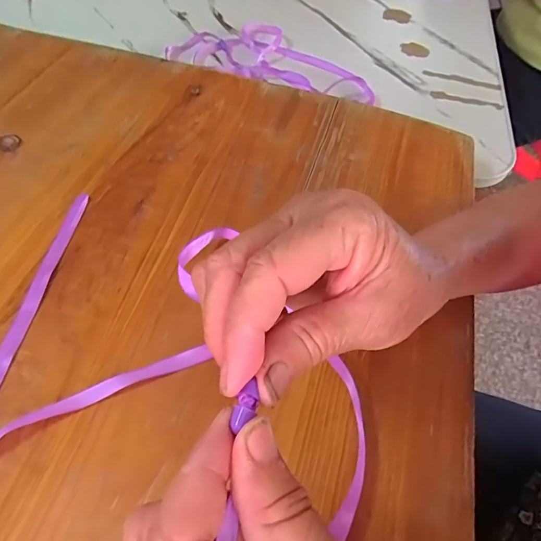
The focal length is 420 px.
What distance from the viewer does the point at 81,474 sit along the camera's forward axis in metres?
0.217

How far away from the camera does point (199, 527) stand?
0.115m

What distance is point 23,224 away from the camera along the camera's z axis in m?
0.305

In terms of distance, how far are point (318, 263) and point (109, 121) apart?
1.043 feet

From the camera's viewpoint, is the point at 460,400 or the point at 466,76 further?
the point at 466,76

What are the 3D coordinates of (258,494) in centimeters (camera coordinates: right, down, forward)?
(-0.4, 6.7, 12.4)

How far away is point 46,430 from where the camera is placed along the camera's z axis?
0.227 meters

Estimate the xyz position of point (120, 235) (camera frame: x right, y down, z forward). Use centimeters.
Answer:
(-11.1, -2.6, 30.7)

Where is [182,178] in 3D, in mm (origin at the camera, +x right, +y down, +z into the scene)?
(-72, -76, 342)

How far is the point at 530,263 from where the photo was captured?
0.897 feet

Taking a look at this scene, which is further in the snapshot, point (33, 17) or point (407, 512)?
point (33, 17)

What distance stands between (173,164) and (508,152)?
0.368 meters

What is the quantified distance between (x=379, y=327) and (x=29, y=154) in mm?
334

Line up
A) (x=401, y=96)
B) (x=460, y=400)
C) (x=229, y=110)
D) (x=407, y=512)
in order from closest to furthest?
(x=407, y=512), (x=460, y=400), (x=229, y=110), (x=401, y=96)

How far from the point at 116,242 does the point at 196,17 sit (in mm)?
449

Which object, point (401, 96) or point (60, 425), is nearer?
point (60, 425)

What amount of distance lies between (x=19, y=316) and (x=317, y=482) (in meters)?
0.208

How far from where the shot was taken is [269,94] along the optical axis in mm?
423

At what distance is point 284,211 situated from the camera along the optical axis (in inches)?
6.84

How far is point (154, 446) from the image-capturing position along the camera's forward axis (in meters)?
0.228

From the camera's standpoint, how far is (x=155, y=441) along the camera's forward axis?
23.0 centimetres

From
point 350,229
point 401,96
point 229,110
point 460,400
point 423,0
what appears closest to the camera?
point 350,229
